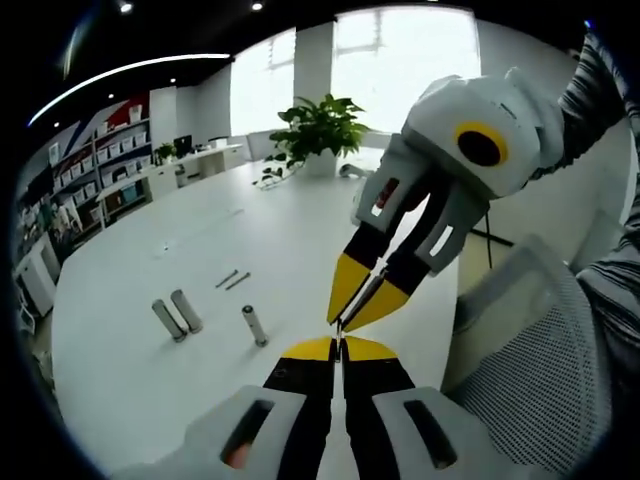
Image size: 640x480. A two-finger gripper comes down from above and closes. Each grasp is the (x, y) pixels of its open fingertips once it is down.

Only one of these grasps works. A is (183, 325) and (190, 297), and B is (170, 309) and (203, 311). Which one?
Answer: A

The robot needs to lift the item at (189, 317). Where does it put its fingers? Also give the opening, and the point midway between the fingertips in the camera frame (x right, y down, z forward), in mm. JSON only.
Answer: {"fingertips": [[186, 296], [186, 326]], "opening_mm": 57, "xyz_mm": [-194, 85, 221]}

